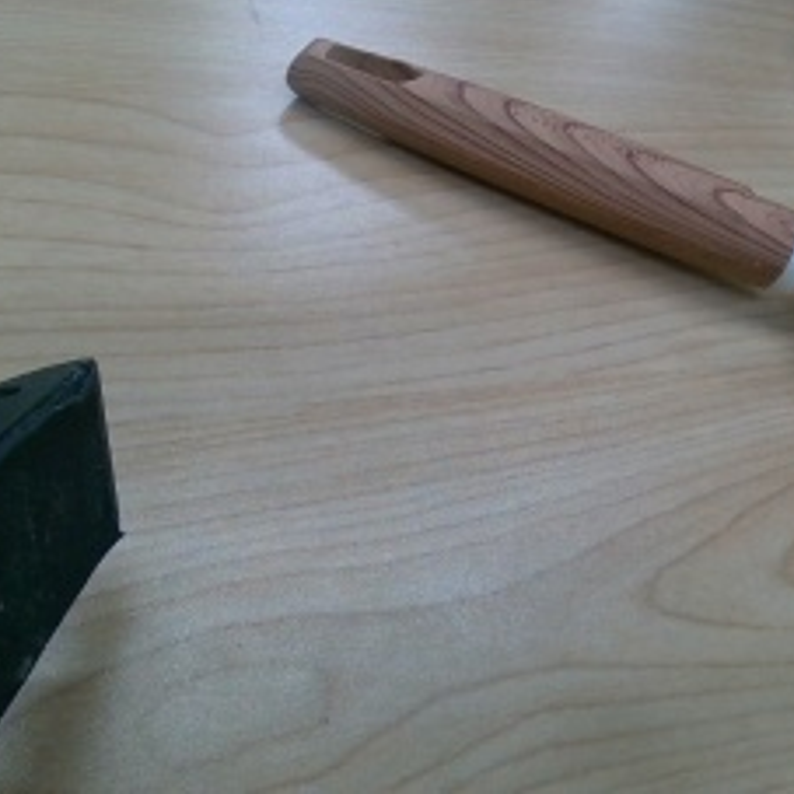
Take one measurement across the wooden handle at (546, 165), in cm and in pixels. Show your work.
Real size ≈ 1.8 cm
Opposite edges: (532, 202), (565, 121)
Size in the image = √((565 - 532)² + (202 - 121)²) = 87 px
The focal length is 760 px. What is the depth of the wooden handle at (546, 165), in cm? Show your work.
Distance = focal length · real size / size in the image = 760 · 1.8 / 87 = 15.7 cm
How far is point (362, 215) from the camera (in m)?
0.161
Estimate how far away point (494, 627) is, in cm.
11.3
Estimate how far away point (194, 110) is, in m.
0.169
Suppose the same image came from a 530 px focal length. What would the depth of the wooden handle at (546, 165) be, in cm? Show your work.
Distance = focal length · real size / size in the image = 530 · 1.8 / 87 = 11.0 cm
